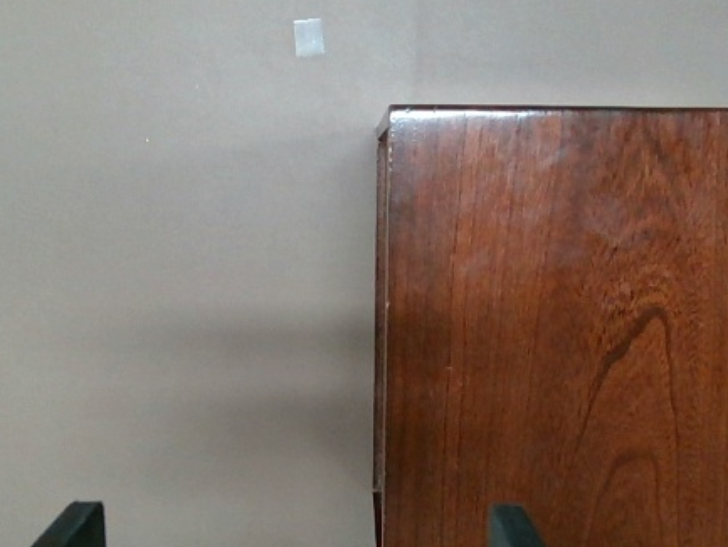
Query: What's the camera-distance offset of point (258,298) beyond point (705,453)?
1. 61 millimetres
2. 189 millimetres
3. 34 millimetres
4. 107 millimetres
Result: 2
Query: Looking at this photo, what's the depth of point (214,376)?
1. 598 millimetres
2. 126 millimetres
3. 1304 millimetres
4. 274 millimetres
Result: 1
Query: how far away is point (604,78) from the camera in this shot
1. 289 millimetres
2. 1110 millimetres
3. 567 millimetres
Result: 3
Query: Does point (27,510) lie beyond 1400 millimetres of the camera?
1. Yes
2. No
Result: 2
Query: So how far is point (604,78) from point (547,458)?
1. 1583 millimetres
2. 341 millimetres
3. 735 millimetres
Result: 2
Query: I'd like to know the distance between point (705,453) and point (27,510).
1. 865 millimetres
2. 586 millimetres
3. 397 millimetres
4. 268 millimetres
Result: 2
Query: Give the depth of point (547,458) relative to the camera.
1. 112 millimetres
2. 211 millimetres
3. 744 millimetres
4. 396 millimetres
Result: 4
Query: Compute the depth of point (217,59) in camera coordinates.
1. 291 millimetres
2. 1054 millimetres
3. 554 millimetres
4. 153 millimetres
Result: 3
